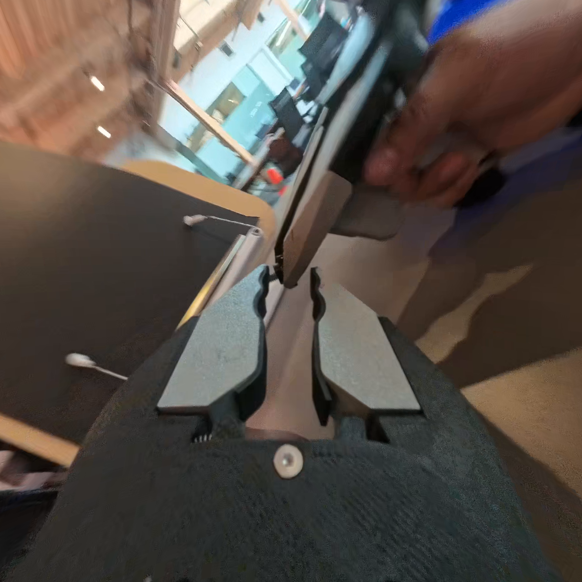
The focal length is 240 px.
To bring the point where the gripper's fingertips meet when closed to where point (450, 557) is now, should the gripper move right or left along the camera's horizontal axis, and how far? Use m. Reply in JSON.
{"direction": "right", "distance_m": 0.026}

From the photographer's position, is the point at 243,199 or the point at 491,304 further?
the point at 243,199

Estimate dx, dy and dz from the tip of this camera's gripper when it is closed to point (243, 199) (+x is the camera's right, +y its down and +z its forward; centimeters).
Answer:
(-6.7, -11.4, 19.3)

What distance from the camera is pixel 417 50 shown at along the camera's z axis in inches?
3.70

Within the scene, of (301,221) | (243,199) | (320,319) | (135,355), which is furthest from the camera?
(243,199)

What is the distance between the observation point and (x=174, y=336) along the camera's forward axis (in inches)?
3.35

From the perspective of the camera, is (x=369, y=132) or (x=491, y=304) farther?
(x=491, y=304)

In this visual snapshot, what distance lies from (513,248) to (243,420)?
0.183m

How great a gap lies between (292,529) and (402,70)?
144 mm

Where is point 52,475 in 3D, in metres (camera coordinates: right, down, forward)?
(-1.015, 0.785, 1.041)

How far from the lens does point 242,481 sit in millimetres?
47

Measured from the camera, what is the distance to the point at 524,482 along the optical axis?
0.323 feet

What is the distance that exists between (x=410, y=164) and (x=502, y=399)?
12.4 cm

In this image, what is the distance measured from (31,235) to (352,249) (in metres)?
0.369

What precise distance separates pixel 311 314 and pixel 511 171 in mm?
206

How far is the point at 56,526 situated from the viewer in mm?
44

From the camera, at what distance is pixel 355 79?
0.121m

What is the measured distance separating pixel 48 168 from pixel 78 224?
0.123 meters

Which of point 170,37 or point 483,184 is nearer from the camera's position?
point 483,184

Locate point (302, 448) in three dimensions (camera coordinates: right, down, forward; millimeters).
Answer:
(2, 33, 52)

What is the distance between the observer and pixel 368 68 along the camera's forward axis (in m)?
0.109

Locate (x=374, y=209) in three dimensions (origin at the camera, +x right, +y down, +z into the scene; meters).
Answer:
(0.046, -0.045, 0.135)

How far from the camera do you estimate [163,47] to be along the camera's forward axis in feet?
14.004

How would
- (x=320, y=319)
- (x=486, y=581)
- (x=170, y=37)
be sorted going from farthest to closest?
(x=170, y=37) > (x=320, y=319) > (x=486, y=581)

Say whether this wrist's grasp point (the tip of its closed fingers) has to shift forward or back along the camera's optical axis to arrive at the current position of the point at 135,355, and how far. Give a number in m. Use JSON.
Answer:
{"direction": "forward", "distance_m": 0.079}

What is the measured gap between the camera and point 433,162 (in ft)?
0.467

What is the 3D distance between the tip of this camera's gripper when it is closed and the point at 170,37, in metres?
6.167
